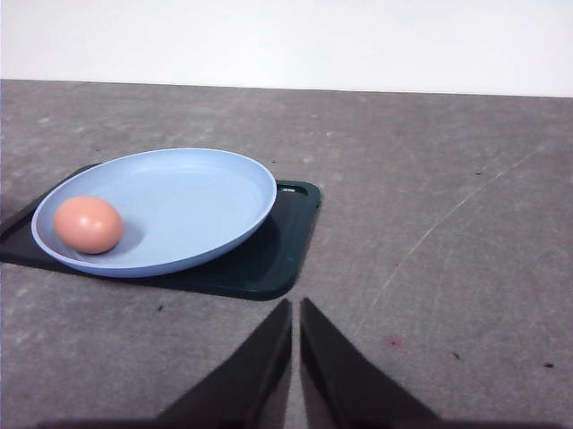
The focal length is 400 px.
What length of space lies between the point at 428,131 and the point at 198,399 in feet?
1.746

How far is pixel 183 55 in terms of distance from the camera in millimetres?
718

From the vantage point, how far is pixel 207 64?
720mm

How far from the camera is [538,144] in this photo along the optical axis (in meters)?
0.503

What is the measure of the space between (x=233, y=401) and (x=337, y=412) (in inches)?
0.70

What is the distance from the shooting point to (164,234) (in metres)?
0.342

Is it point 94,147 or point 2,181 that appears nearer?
point 2,181

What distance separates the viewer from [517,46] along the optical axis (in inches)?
24.58

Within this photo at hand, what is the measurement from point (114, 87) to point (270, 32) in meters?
0.305

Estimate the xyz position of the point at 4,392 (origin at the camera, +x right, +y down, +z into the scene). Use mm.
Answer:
(-166, 103, 230)

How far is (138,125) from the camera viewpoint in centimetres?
57.7

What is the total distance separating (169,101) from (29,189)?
0.294m

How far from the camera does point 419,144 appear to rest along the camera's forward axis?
1.676 feet

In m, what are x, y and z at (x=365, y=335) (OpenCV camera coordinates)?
(0.046, 0.079, 0.261)

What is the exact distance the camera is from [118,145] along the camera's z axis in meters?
0.523

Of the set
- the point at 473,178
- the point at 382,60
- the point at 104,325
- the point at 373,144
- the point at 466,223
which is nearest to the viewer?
the point at 104,325

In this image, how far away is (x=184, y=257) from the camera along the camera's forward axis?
27.6cm

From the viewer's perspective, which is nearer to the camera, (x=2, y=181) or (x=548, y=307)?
(x=548, y=307)

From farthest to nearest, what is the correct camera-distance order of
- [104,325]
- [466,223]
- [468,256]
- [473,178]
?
1. [473,178]
2. [466,223]
3. [468,256]
4. [104,325]

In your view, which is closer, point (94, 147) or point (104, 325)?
point (104, 325)

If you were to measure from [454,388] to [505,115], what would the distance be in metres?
0.483

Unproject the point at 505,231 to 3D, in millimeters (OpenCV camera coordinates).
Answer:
(183, 16, 352)

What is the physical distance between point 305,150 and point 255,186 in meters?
0.135
